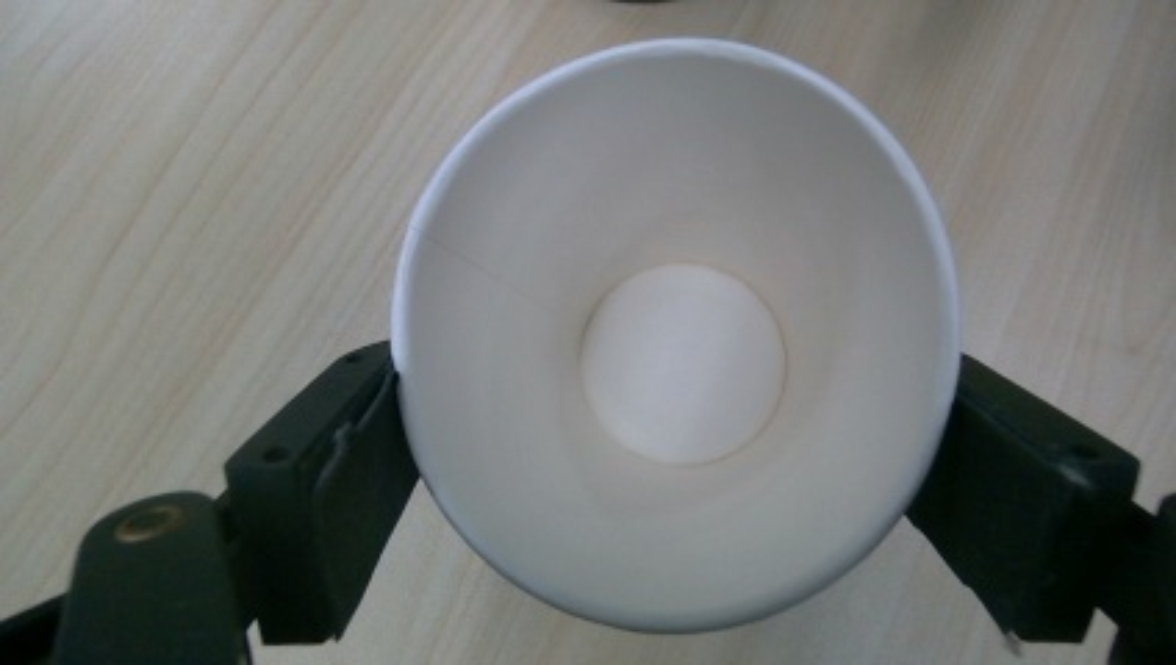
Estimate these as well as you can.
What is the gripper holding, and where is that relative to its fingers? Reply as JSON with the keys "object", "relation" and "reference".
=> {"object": "cup", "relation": "between", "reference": "gripper fingers"}
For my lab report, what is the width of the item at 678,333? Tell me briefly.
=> Approximately 73 millimetres.
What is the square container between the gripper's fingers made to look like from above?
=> It's not square; its rim is round.
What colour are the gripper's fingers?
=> Black.
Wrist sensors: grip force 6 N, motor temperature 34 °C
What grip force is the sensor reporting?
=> The reported grip force is 6 N.
